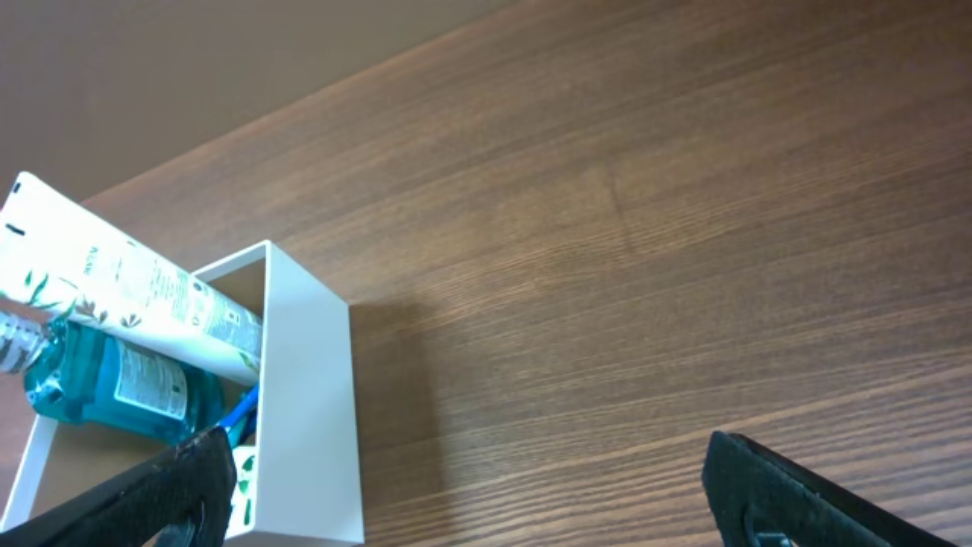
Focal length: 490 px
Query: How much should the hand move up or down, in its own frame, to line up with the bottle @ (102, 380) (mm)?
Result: down: 122
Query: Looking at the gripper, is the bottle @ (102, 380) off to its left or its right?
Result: left
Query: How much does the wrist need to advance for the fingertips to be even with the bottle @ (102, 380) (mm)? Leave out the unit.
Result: 183
